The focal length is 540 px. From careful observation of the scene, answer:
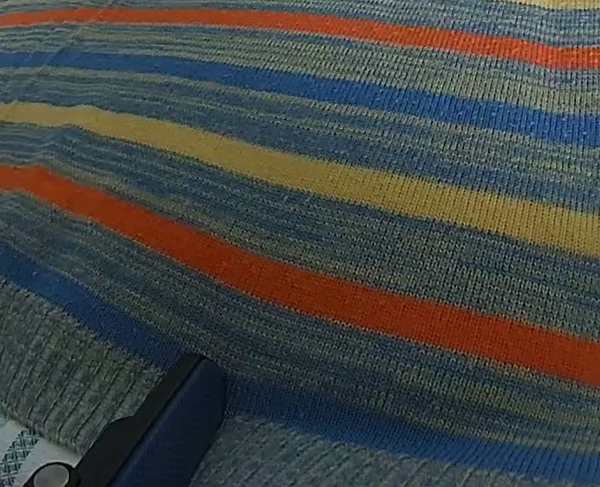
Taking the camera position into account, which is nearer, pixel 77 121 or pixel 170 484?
pixel 170 484

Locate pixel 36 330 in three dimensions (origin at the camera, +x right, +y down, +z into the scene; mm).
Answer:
(-70, 23, 129)

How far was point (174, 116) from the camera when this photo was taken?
15.1 centimetres

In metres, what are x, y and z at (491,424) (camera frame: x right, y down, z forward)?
(0.034, 0.035, 0.093)

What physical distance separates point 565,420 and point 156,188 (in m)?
0.111

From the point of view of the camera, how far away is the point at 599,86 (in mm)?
117

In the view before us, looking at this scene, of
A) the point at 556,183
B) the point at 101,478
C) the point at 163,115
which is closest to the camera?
the point at 101,478

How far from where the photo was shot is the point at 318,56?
147 millimetres

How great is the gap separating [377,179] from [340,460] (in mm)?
62

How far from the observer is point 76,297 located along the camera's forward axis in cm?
13.2

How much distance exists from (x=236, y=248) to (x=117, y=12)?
122 mm

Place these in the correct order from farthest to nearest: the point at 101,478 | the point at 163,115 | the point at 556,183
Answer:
the point at 163,115, the point at 556,183, the point at 101,478

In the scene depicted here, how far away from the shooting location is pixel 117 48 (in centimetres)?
17.6

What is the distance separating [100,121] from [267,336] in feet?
0.298

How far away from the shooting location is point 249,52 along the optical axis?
0.156 m

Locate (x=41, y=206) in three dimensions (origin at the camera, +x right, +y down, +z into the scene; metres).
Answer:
(-0.078, -0.009, 0.149)

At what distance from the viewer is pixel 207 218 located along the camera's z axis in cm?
13.1

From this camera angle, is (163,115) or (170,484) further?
(163,115)

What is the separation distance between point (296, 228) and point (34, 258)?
0.078 m

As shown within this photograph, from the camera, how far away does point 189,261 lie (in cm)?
12.8

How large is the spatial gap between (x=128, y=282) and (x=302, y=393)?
5.2cm

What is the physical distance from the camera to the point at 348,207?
0.122 metres
